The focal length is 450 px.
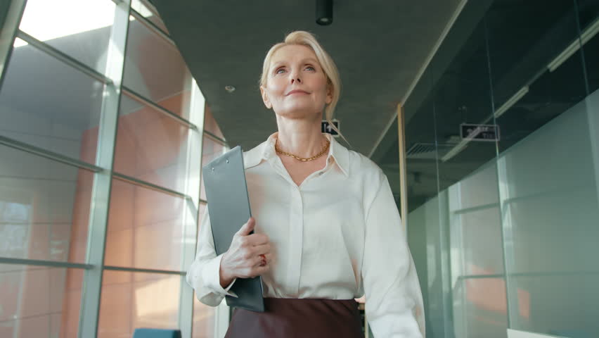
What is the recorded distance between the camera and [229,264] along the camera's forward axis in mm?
849

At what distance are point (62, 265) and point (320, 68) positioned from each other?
532cm

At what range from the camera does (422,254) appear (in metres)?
4.79

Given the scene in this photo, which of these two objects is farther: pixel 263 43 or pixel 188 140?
pixel 188 140

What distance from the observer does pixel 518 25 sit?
2824 mm

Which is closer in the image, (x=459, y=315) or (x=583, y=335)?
(x=583, y=335)

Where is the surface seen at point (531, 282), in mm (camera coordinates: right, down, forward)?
(1244, 606, 2422)

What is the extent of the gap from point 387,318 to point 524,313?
6.66ft

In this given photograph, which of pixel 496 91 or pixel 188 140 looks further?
pixel 188 140

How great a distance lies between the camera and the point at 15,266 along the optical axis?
482 centimetres

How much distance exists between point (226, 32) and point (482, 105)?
10.3ft

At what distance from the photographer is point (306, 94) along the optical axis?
3.35 ft

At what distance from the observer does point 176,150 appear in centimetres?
863

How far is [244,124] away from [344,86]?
257 cm

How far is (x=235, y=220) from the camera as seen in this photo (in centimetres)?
91

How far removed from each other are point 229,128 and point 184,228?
209cm

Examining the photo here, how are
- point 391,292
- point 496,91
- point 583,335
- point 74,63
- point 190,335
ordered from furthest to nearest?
point 190,335, point 74,63, point 496,91, point 583,335, point 391,292

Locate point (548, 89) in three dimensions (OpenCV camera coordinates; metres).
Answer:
(1.30, -0.41, 2.34)

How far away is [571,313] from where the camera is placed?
2066 mm

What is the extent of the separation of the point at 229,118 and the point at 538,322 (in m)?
6.65

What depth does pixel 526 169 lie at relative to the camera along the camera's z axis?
8.18 ft

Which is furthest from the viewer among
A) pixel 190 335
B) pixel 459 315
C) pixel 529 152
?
pixel 190 335

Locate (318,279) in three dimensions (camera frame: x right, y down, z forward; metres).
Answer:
(0.04, 0.22, 0.89)
